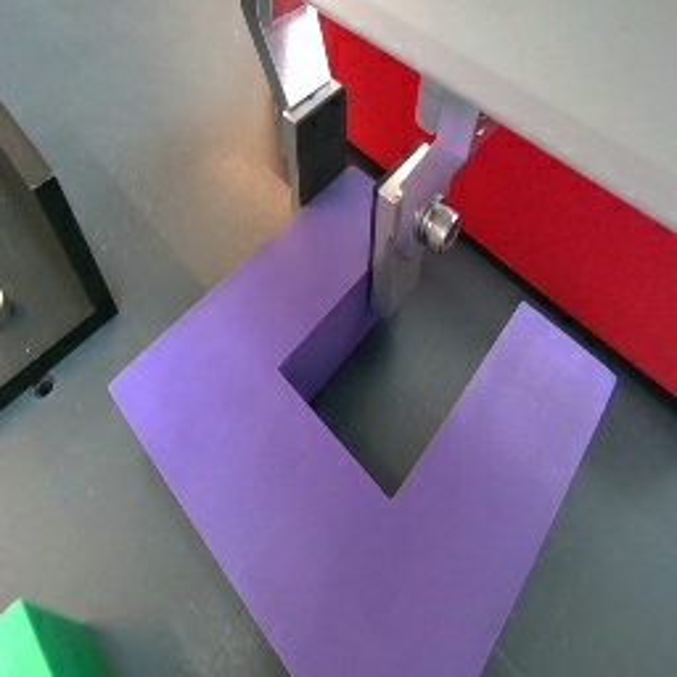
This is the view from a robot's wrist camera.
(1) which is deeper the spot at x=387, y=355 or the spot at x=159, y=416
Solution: The spot at x=387, y=355 is the farther one.
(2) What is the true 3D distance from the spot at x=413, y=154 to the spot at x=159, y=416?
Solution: It's about 3.6 in.
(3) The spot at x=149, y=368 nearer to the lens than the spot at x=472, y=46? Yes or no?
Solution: no
